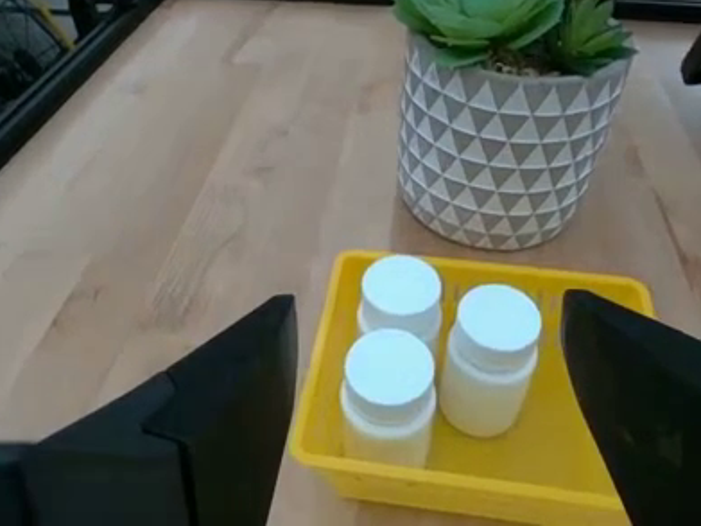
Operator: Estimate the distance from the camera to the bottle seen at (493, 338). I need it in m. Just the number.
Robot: 0.237
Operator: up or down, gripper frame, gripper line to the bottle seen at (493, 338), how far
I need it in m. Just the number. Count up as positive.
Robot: -0.074
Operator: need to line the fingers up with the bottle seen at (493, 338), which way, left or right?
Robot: right
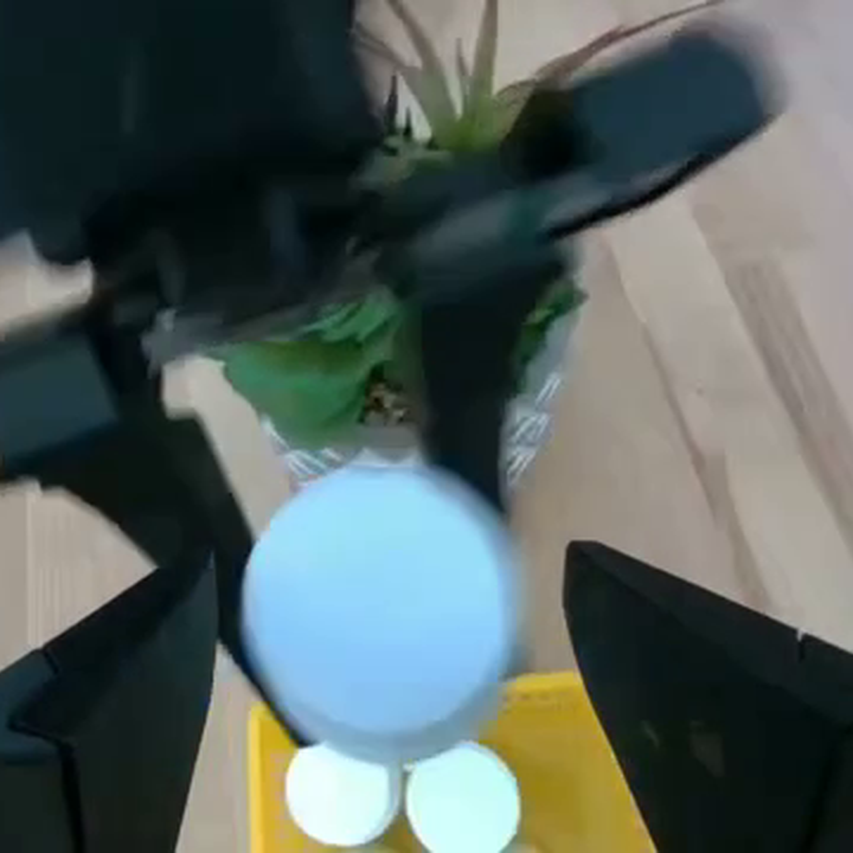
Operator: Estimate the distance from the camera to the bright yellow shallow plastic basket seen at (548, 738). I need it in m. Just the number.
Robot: 0.318
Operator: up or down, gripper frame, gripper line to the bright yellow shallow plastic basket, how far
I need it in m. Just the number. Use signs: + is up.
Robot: -0.171
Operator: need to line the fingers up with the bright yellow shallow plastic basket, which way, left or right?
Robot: right
